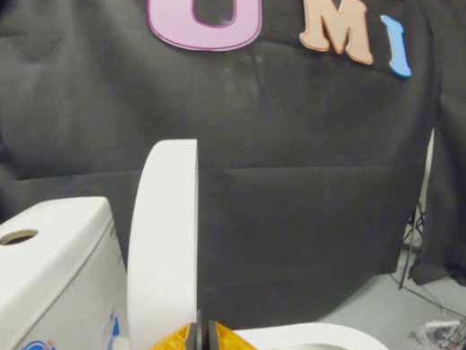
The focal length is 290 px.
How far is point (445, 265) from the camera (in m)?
1.21
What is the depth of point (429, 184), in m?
1.14
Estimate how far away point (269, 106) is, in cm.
63.8
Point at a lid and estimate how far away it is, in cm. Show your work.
Location: (163, 227)
Edges: (129, 249), (196, 249)
Size in the image = 196 - 129 = 67 px
Actual size ≈ 3.3 cm
Distance from the camera = focal length * actual size / size in the image = 290 * 3.3 / 67 = 14.3 cm
